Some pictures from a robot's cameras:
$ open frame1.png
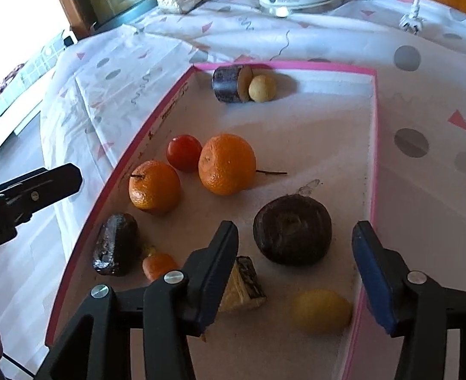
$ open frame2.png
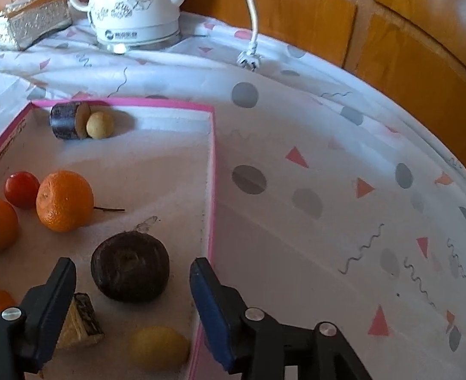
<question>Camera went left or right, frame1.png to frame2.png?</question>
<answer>right</answer>
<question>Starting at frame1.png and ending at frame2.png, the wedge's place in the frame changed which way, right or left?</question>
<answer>left</answer>
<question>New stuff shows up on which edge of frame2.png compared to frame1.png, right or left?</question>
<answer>right</answer>
